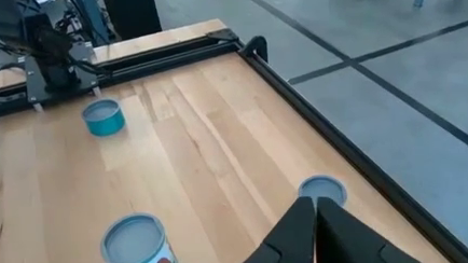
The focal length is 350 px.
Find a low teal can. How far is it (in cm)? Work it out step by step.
Location: (102, 115)
Endpoints: (85, 123), (121, 112)
Apparent size = √((121 − 85)² + (123 − 112)²) = 38 px
Actual size ≈ 6.1 cm
Distance = focal length × actual size / apparent size = 350 × 6.1 / 38 = 56.2 cm
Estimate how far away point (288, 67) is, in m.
2.47
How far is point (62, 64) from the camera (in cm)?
65.2
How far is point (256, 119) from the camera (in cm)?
63.1
